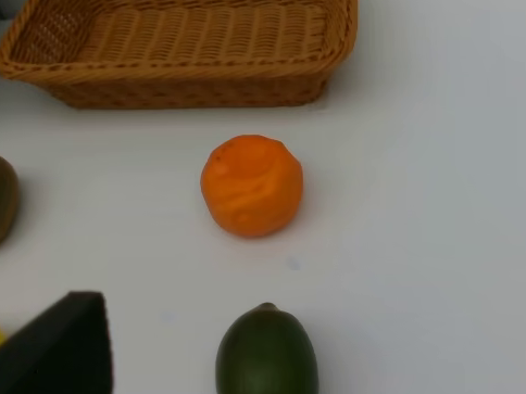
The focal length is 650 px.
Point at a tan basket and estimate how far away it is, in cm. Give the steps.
Pixel: (343, 9)
Endpoints: (3, 36), (357, 18)
Span in the image = √((357 - 3)² + (36 - 18)²) = 354 px
Real span ≈ 29.2 cm
Depth = focal length × real span / span in the image = 650 × 29.2 / 354 = 53.6 cm
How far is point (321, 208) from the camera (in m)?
0.48
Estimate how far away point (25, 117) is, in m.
0.58
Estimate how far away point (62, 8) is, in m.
0.62
